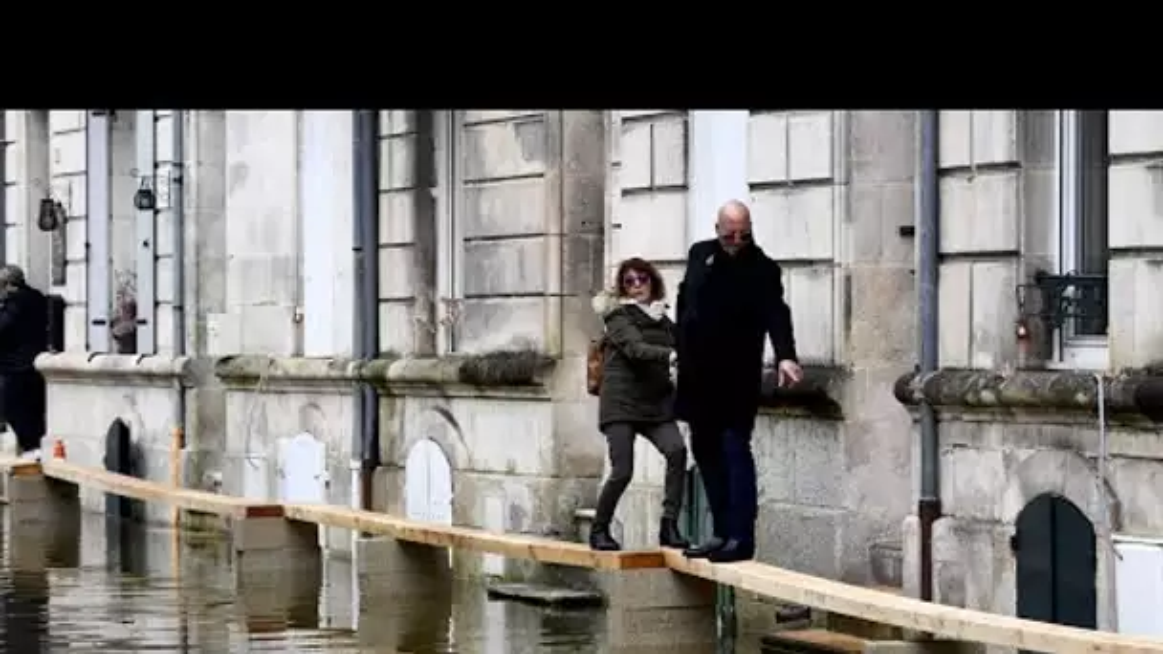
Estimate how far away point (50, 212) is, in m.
30.344
